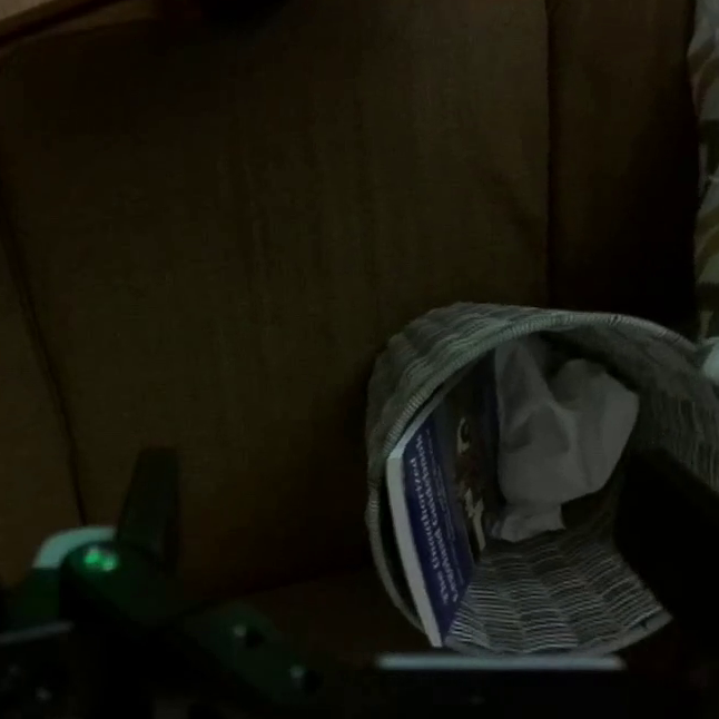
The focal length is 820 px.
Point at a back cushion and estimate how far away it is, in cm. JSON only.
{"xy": [274, 177], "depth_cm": 78.8}
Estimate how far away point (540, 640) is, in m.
0.639
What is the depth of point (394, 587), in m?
0.597
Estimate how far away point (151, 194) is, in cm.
80.1
